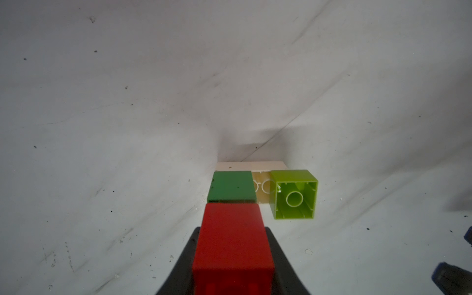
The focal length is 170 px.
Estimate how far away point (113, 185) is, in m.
0.166
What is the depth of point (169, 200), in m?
0.171
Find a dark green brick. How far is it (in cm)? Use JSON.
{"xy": [231, 187], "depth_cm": 10.7}
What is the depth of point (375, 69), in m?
0.136
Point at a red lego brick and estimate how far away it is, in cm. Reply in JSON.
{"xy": [233, 267], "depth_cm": 6.2}
